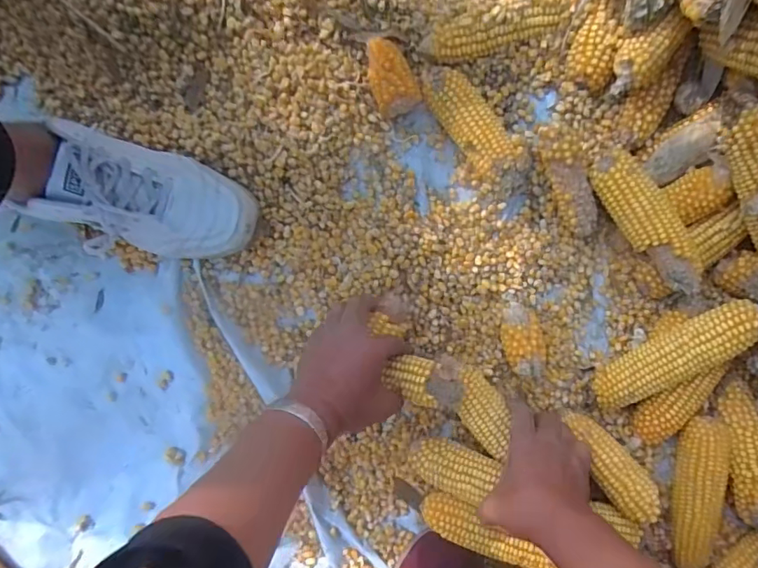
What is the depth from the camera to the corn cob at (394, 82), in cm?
49.6
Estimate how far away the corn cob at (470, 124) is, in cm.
49.4
